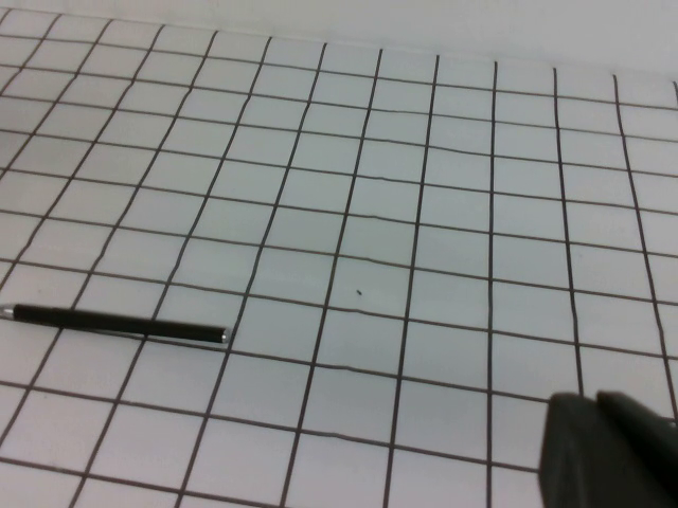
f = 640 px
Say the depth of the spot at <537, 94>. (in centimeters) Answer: Around 59.7 cm
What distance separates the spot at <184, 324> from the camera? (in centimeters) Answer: Around 40.9 cm
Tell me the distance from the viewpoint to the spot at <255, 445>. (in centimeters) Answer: Around 37.2 cm
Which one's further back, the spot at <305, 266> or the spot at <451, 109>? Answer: The spot at <451, 109>
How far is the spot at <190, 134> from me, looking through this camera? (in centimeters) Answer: Around 54.0 cm
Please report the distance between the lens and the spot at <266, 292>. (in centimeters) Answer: Around 44.4 cm
